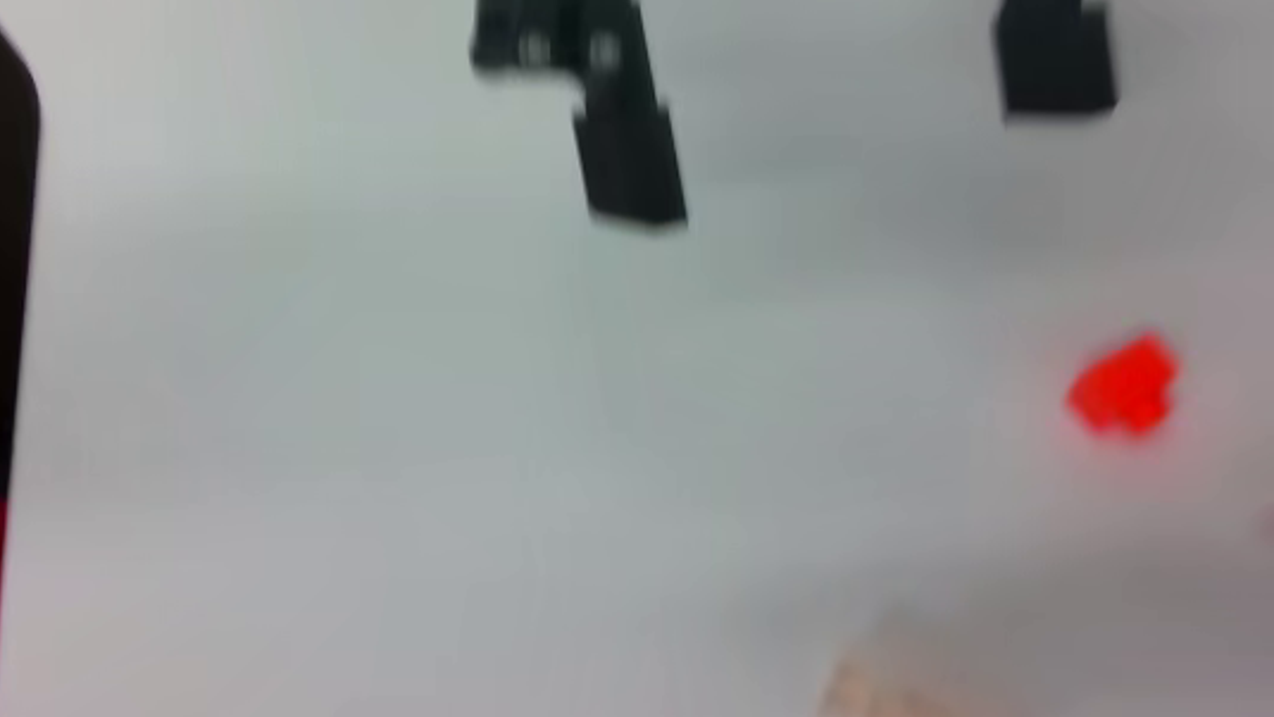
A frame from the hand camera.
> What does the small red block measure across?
0.8 inches.
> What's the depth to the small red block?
10.7 inches.
